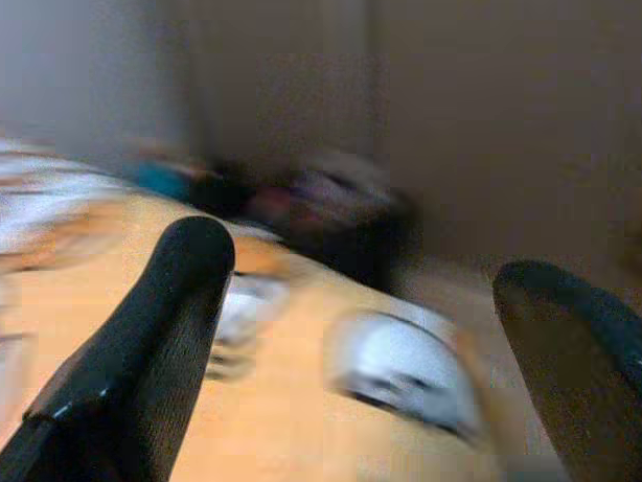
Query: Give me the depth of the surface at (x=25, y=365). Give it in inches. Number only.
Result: 13.0
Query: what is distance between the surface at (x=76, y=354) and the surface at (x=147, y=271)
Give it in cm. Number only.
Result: 2.1
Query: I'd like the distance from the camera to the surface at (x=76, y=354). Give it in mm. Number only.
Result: 62
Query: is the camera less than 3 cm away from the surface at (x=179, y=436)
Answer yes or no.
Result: no
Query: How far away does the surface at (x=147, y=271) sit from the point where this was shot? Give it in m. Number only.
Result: 0.080
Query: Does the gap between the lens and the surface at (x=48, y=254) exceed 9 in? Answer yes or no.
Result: yes
